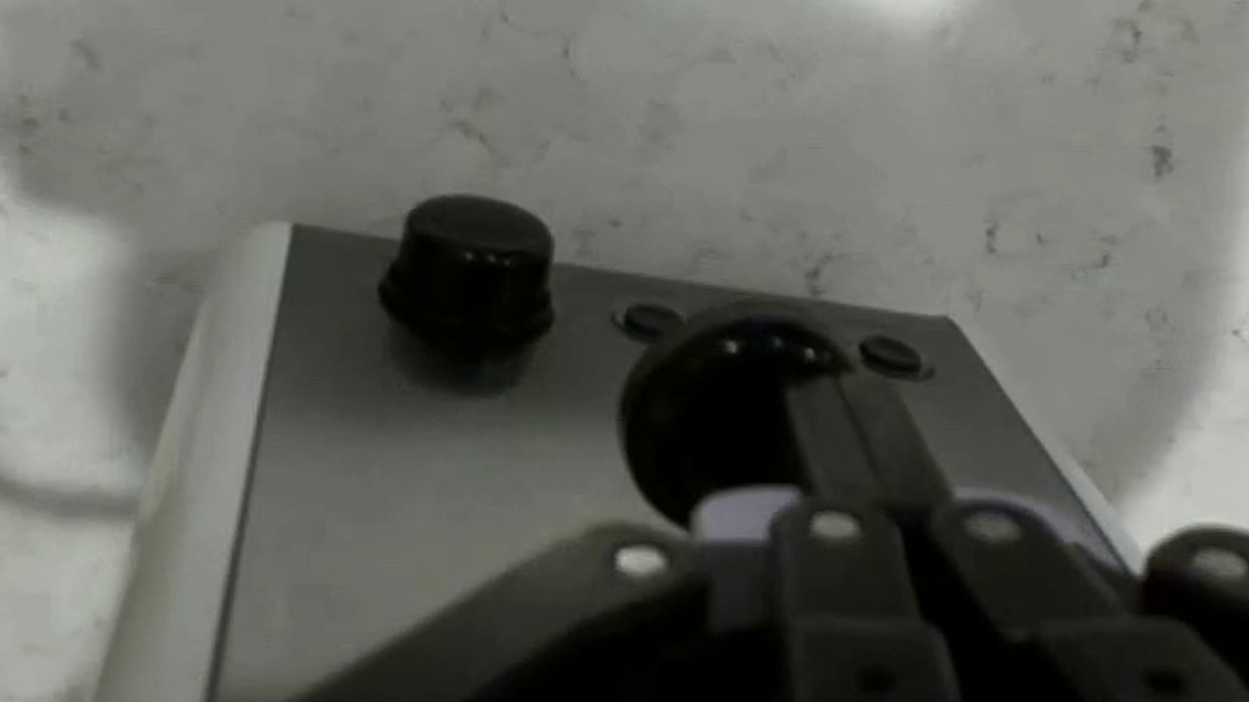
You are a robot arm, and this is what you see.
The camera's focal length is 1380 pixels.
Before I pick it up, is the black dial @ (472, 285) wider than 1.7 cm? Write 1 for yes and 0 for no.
1

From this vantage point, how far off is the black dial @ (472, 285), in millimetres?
226 mm

